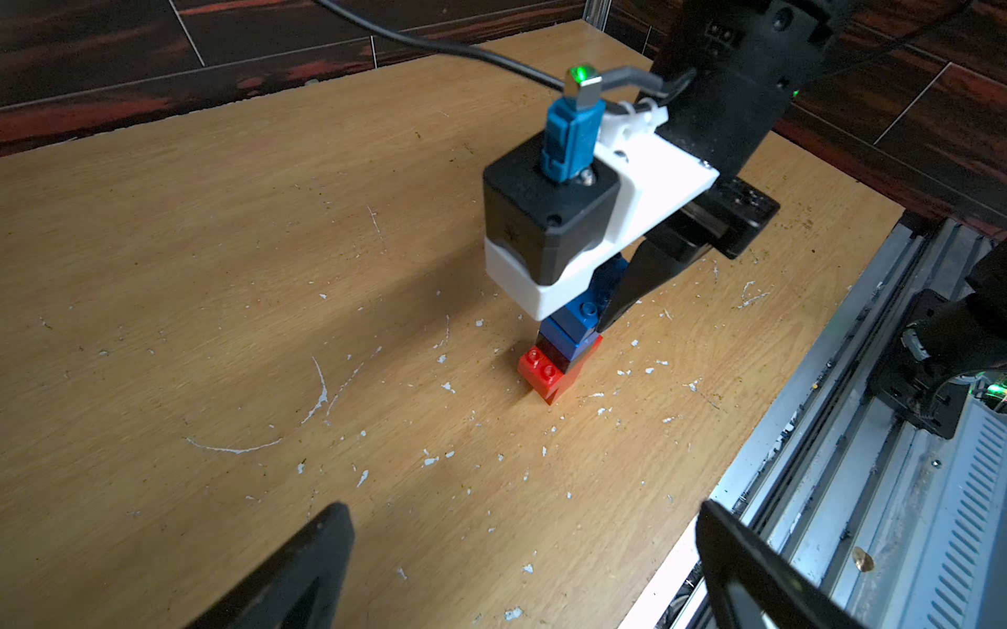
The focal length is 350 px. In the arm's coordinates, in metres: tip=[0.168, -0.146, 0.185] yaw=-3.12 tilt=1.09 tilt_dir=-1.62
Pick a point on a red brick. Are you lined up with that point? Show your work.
Red brick: pixel (544, 373)
Going straight down, the gripper lands at: (482, 557)
Gap right in the image: about 0.037 m
Gap up in the image: about 0.102 m
Image right, in the arm's axes = (cos(yaw), sin(yaw)) = (cos(-3.12), sin(-3.12)) = (-1.000, -0.022)
Image up, in the arm's axes = (-sin(yaw), cos(yaw)) = (0.022, -1.000)
Move = gap right * image right + gap up * image up = 0.037 * (-1.000, -0.022) + 0.102 * (0.022, -1.000) = (-0.035, -0.103) m
New position = tip + move = (0.168, -0.146) + (-0.035, -0.103) = (0.133, -0.249) m
Distance to move = sqrt((-0.035)^2 + (-0.103)^2) = 0.109 m
Lined up (within 0.02 m)? 0.109 >= 0.02, so no
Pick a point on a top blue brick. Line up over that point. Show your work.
Top blue brick: pixel (578, 313)
Going straight down, the gripper lands at: (482, 557)
Gap right in the image: about 0.046 m
Gap up in the image: about 0.109 m
Image right, in the arm's axes = (cos(yaw), sin(yaw)) = (cos(-3.12), sin(-3.12)) = (-1.000, -0.022)
Image up, in the arm's axes = (-sin(yaw), cos(yaw)) = (0.022, -1.000)
Move = gap right * image right + gap up * image up = 0.046 * (-1.000, -0.022) + 0.109 * (0.022, -1.000) = (-0.044, -0.110) m
New position = tip + move = (0.168, -0.146) + (-0.044, -0.110) = (0.124, -0.256) m
Distance to move = sqrt((-0.044)^2 + (-0.110)^2) = 0.118 m
Lined up before moving (within 0.02 m)? 0.118 >= 0.02, so no
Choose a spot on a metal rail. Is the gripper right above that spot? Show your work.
Metal rail: pixel (871, 436)
Going straight down, the gripper lands at: (482, 557)
Gap right in the image: about 0.359 m
Gap up in the image: about 0.089 m
Image right, in the arm's axes = (cos(yaw), sin(yaw)) = (cos(-3.12), sin(-3.12)) = (-1.000, -0.022)
Image up, in the arm's axes = (-sin(yaw), cos(yaw)) = (0.022, -1.000)
Move = gap right * image right + gap up * image up = 0.359 * (-1.000, -0.022) + 0.089 * (0.022, -1.000) = (-0.357, -0.097) m
New position = tip + move = (0.168, -0.146) + (-0.357, -0.097) = (-0.189, -0.243) m
Distance to move = sqrt((-0.357)^2 + (-0.097)^2) = 0.370 m
Lined up (within 0.02 m)? 0.370 >= 0.02, so no
